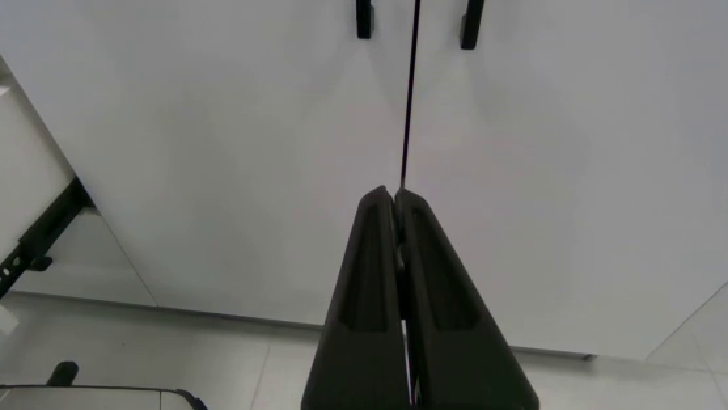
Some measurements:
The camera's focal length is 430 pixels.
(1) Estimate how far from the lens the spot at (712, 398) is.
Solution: Approx. 68.4 cm
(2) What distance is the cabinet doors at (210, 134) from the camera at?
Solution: Approx. 43.4 cm
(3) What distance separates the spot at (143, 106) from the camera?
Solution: Approx. 41.8 cm
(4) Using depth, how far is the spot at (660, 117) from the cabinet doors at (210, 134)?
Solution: Approx. 41.6 cm
